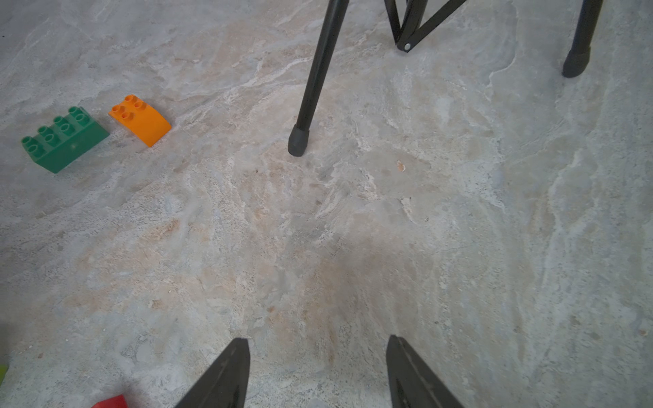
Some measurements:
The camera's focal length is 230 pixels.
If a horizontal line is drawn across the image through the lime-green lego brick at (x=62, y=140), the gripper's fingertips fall below it.
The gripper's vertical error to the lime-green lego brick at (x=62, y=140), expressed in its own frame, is 0.048m up.
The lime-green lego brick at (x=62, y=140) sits 0.316m from the gripper's fingertips.
